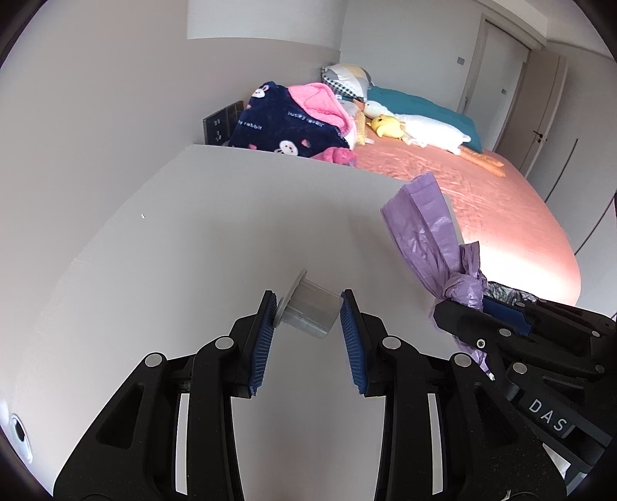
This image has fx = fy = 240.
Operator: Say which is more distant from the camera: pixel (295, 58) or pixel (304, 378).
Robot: pixel (295, 58)
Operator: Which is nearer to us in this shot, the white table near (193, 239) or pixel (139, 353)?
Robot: pixel (139, 353)
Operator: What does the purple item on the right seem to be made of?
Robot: It seems to be made of thin, crinkled plastic.
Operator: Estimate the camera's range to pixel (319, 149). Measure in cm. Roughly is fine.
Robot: 49 centimetres
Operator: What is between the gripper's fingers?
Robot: A small silvery-grey cylindrical object
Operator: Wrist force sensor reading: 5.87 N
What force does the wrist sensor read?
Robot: 5.87 N
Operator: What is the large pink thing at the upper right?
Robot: A bed
